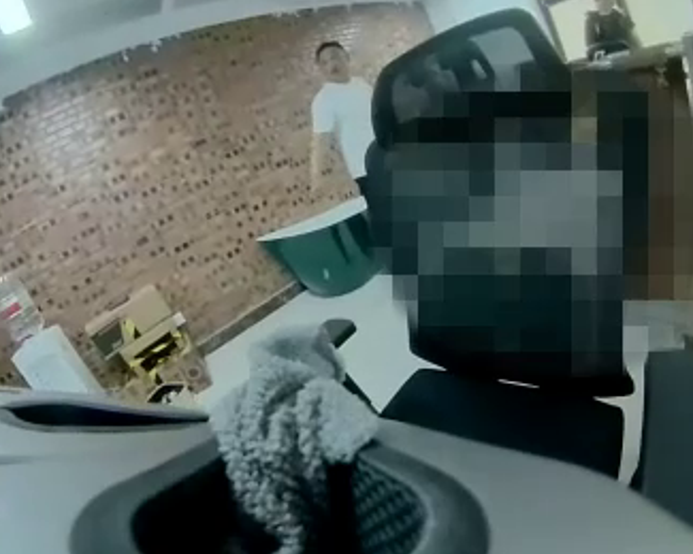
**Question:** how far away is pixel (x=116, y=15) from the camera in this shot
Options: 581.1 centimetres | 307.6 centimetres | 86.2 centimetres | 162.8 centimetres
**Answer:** 162.8 centimetres

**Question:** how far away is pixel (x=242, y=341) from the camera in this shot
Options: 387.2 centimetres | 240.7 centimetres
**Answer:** 240.7 centimetres

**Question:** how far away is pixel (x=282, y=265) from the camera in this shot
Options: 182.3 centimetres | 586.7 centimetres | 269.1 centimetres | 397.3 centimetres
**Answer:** 269.1 centimetres

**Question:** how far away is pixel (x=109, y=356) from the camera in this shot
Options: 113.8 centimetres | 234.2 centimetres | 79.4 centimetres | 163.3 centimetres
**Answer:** 163.3 centimetres

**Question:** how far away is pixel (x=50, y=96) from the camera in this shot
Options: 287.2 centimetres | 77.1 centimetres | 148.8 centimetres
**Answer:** 148.8 centimetres

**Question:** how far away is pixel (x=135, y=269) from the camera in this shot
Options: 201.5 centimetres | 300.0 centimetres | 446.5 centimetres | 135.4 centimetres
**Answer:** 201.5 centimetres

